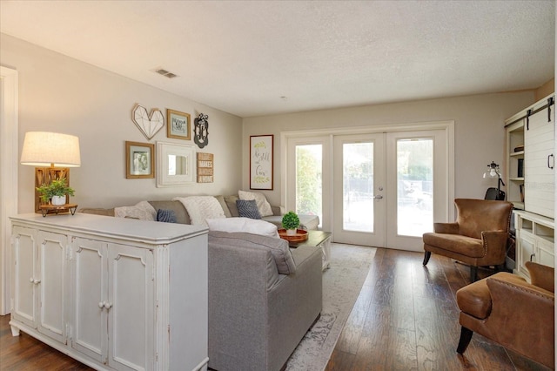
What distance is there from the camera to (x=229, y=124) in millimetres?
5344

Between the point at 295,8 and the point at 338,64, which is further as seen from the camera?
the point at 338,64

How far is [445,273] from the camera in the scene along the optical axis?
3.52 m

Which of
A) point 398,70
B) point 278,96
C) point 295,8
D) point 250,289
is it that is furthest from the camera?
point 278,96

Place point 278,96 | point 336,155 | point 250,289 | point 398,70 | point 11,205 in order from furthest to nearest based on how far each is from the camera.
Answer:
1. point 336,155
2. point 278,96
3. point 398,70
4. point 11,205
5. point 250,289

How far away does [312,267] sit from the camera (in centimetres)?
217

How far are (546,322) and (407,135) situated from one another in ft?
11.6

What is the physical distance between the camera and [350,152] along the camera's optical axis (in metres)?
5.02

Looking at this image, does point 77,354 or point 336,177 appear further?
point 336,177

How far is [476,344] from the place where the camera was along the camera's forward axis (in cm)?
202

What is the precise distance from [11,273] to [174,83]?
103 inches

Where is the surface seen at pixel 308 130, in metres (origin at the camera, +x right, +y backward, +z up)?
(0.57, -5.18, 1.06)

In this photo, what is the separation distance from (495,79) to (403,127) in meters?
1.32

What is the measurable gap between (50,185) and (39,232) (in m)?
0.46

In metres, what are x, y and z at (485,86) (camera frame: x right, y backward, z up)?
(2.83, -3.70, 1.35)

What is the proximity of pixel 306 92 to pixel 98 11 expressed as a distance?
2.67 meters

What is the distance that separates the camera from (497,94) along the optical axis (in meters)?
3.96

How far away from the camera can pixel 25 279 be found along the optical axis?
203 cm

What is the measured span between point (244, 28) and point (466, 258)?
3.48 m

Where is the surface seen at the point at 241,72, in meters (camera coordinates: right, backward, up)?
(-0.44, -3.23, 1.34)

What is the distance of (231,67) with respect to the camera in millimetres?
3072

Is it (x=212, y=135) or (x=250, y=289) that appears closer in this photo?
(x=250, y=289)

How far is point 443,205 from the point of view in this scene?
4.35 meters
